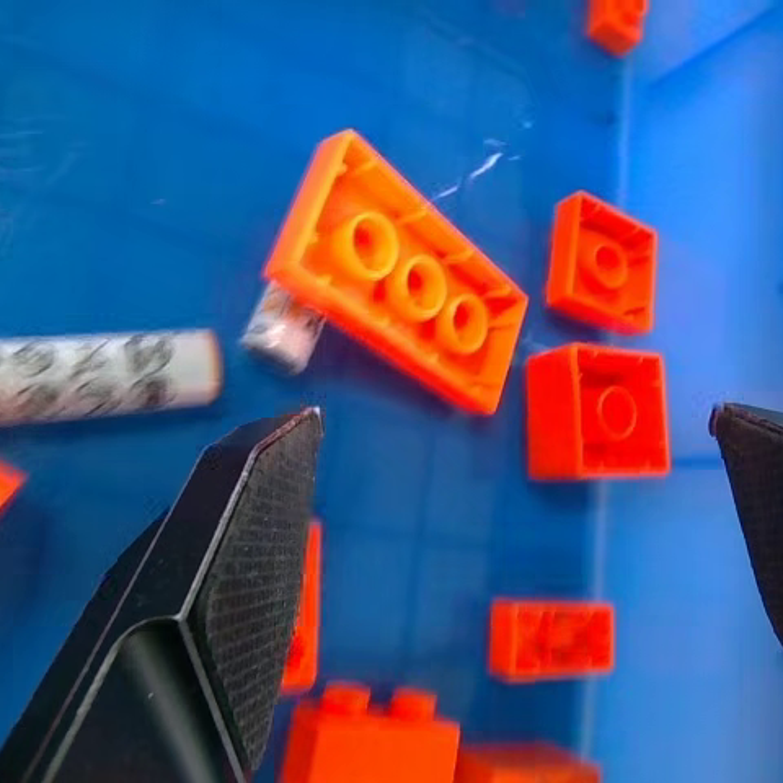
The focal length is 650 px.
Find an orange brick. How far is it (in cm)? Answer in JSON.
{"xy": [345, 741], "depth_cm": 12.1}
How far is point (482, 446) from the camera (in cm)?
16.8
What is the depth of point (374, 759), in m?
0.124
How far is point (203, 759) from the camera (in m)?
0.060
